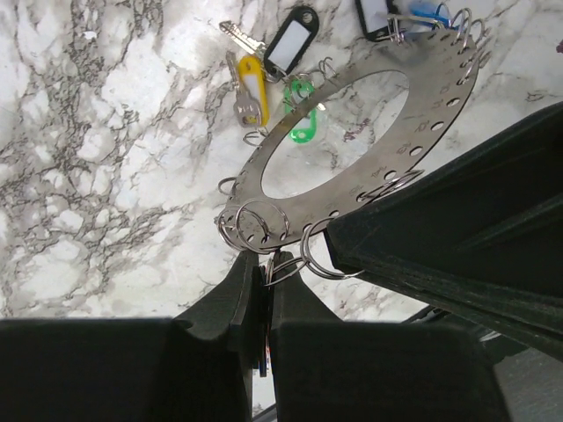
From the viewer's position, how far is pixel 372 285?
1.205ft

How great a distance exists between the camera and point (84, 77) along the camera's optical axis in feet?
0.818

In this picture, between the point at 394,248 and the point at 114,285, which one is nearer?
the point at 394,248

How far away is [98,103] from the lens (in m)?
0.260

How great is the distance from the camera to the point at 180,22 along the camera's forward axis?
8.95 inches

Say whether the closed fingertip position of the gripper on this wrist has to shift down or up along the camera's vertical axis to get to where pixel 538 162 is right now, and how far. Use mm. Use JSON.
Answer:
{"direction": "up", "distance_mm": 34}

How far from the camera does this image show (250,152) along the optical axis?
28.1cm

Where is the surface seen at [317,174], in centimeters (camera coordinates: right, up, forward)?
(2.8, 3.4, 29.1)

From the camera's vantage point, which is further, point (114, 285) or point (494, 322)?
point (114, 285)

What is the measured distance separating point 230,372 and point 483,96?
27.3 centimetres

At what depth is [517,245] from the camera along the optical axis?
0.087 m

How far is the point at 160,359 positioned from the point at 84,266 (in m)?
0.384

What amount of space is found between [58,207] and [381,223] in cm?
32.1

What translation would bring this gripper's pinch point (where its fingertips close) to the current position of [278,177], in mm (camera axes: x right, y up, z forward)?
(2, 51, 144)

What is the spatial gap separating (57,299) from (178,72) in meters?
0.309

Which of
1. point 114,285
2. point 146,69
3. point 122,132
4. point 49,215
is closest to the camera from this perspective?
point 146,69

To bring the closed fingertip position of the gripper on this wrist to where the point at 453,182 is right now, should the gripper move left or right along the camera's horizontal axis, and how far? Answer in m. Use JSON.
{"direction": "right", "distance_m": 0.057}

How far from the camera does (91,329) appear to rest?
0.110ft

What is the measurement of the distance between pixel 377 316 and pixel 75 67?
0.374 meters

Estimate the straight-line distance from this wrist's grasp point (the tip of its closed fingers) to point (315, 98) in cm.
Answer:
14.3

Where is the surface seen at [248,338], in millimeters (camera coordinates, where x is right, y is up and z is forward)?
(-8, -28, 79)

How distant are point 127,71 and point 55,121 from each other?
0.077 metres

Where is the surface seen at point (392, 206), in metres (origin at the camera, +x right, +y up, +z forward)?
(0.033, 0.003, 0.104)

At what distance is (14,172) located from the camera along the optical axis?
29.7 centimetres

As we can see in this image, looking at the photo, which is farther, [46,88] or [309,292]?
[46,88]

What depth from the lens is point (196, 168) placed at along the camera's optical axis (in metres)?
0.291

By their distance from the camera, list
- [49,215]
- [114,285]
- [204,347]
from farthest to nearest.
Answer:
[114,285], [49,215], [204,347]
